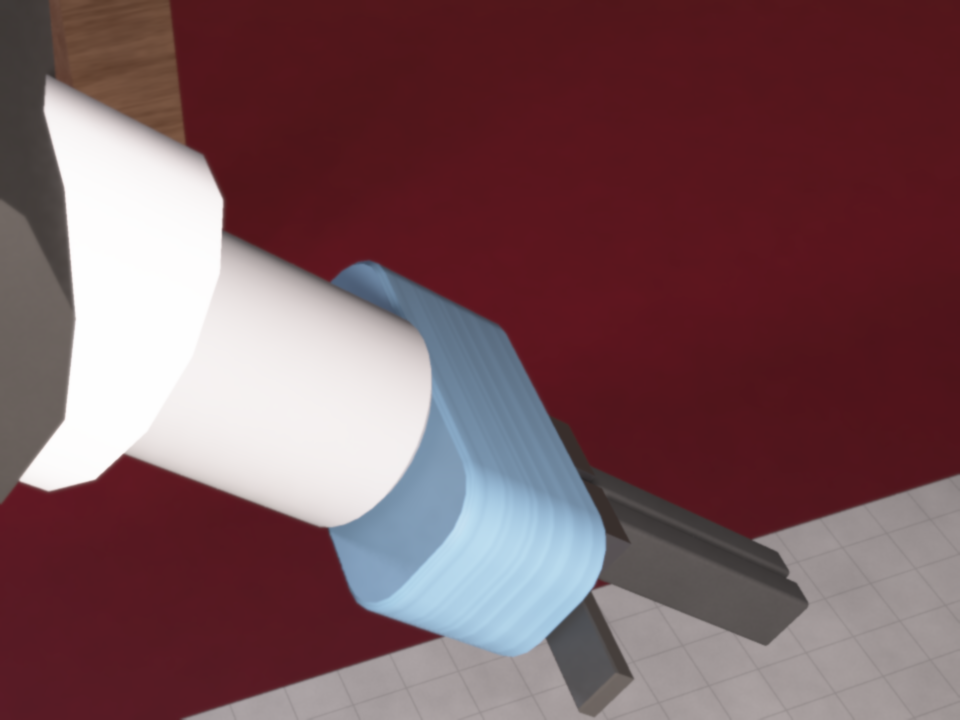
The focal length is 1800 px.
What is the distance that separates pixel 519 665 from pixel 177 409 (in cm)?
57.3

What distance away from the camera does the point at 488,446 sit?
39.0 centimetres

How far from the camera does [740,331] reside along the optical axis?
245.7 centimetres

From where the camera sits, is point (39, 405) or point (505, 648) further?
point (505, 648)

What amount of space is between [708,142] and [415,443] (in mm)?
2474

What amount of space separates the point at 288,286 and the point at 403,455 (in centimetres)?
4.5

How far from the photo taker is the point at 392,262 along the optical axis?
2.564 meters

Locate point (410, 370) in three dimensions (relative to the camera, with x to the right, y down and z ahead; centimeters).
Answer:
(-1.5, 0.2, 38.8)

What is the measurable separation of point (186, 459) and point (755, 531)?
1854 mm

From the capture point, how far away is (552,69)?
9.725 ft

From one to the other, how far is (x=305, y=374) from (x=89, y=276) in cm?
5.9

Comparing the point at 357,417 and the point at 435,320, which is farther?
the point at 435,320

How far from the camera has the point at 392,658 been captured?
2.973 ft

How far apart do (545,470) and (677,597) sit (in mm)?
86

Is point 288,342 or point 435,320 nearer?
point 288,342

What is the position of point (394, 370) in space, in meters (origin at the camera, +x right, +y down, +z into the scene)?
(-0.018, 0.002, 0.384)

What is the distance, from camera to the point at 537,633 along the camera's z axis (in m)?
0.401

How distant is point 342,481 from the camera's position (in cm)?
38.2

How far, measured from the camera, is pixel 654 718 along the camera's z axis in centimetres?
88.0

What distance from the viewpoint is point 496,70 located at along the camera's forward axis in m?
2.960

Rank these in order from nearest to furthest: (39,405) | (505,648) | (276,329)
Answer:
(39,405) → (276,329) → (505,648)

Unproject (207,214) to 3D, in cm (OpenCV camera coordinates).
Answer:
(-5.2, -2.8, 34.4)

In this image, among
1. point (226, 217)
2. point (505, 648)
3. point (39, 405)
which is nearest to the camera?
point (39, 405)
